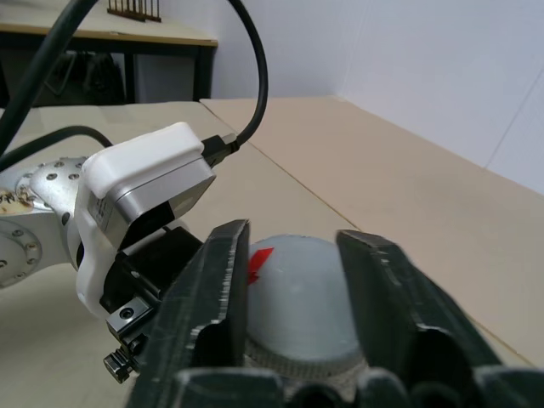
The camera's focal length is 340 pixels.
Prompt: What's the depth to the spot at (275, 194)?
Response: about 40.4 cm

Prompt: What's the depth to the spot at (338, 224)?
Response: about 37.3 cm

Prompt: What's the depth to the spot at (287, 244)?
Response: about 11.2 cm

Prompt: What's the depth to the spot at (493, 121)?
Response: about 62.1 cm

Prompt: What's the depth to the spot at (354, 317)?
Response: about 9.0 cm

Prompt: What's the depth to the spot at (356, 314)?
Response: about 8.6 cm

